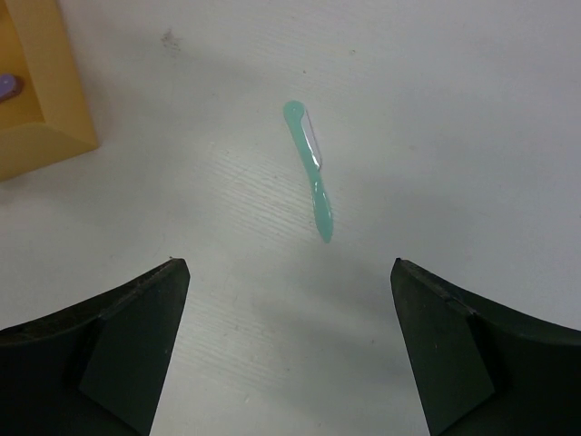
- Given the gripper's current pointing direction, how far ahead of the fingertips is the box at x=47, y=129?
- About 9.8 cm
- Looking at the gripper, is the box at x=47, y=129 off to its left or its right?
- Left
